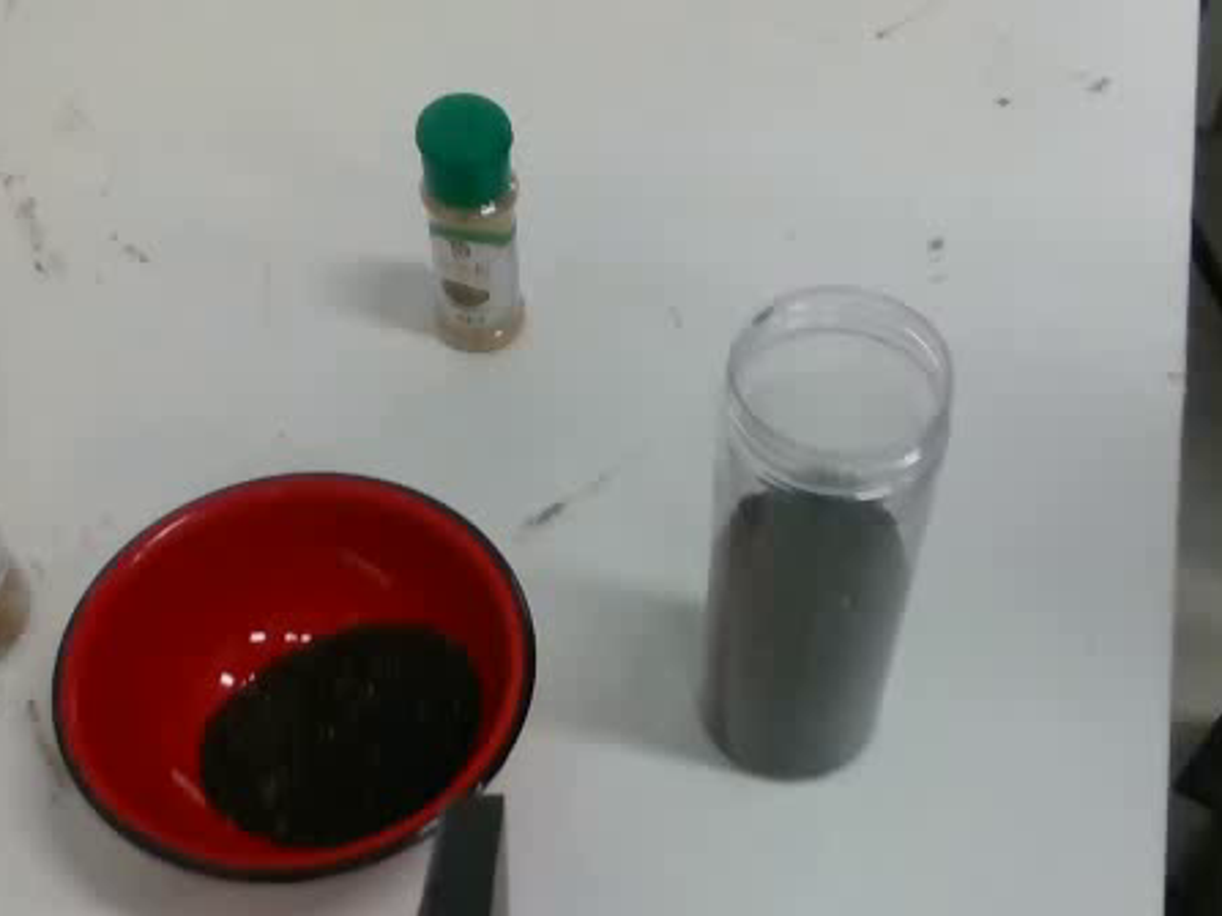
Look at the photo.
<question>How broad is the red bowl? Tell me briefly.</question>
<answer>156 mm wide.</answer>
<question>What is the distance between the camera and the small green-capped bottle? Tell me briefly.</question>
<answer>Depth: 633 mm.</answer>
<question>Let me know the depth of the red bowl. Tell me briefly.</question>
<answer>Somewhere near 594 mm.</answer>
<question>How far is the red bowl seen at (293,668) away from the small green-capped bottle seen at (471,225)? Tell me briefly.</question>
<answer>About 184 mm apart.</answer>
